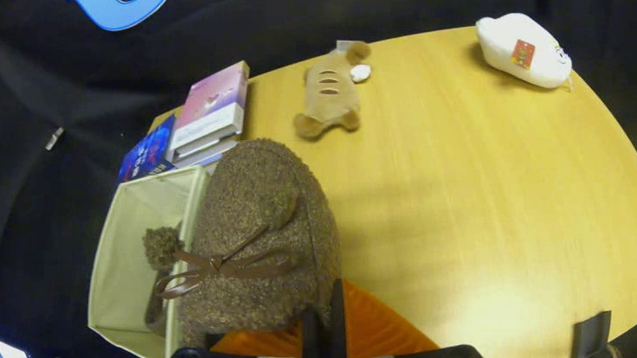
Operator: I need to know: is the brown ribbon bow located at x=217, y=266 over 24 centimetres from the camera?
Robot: No
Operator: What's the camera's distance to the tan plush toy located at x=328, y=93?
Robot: The tan plush toy located at x=328, y=93 sits 47 centimetres from the camera.
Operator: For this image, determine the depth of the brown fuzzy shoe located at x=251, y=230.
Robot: The distance between the lens and the brown fuzzy shoe located at x=251, y=230 is 13 centimetres.
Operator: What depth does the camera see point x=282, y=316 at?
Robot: In camera coordinates, point x=282, y=316 has a depth of 10 centimetres.
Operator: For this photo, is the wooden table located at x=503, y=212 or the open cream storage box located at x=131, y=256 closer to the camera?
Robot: Between the wooden table located at x=503, y=212 and the open cream storage box located at x=131, y=256, the one closer to the camera is the wooden table.
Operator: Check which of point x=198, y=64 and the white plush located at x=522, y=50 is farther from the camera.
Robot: Of point x=198, y=64 and the white plush located at x=522, y=50, the more remote from the camera is point x=198, y=64.
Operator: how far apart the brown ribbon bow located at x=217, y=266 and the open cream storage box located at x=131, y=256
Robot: The vector from the brown ribbon bow located at x=217, y=266 to the open cream storage box located at x=131, y=256 has a length of 37 centimetres.
